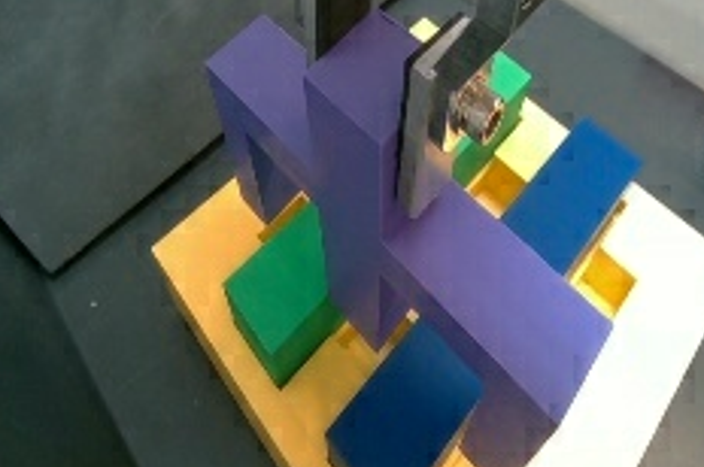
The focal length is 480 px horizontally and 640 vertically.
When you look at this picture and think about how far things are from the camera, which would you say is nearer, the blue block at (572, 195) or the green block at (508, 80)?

It's the blue block.

